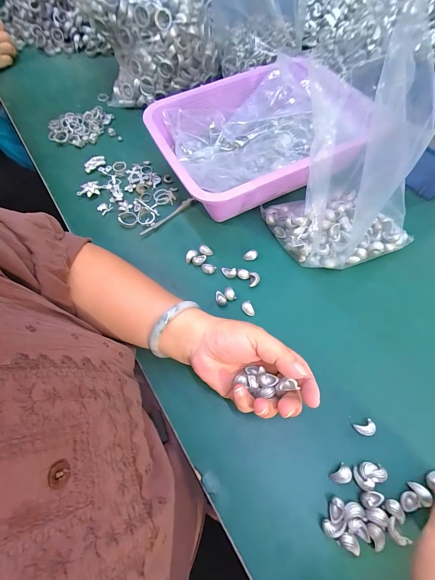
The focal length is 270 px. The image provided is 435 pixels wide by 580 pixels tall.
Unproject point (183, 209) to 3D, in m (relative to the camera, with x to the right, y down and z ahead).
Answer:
(-0.051, -0.122, 0.411)

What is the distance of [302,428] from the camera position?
28.1 cm

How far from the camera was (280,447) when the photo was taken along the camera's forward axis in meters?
0.274

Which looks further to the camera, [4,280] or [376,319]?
[376,319]

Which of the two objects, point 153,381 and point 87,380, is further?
point 153,381

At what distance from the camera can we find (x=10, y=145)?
2.357 ft

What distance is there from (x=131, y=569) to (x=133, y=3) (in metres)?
0.634

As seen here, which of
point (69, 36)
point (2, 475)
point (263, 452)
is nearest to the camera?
point (2, 475)

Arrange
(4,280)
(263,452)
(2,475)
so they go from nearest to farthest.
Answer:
(2,475)
(4,280)
(263,452)

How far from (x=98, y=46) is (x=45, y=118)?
22.7cm

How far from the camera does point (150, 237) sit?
0.391m

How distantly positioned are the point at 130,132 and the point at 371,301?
48.7 cm

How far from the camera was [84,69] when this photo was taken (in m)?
0.583

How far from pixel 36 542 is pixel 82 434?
0.053 metres

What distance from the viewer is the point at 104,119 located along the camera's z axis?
50.5cm

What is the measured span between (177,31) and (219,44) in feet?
0.392

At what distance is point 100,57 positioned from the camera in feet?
1.922

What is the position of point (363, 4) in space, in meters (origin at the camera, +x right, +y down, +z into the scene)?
(0.333, -0.652, 0.618)

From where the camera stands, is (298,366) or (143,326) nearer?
(298,366)

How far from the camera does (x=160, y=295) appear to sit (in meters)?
0.290

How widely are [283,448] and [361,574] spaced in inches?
4.17

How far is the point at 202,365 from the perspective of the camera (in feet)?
0.842

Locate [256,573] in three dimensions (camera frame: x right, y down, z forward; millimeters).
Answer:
(33, 242, 231)
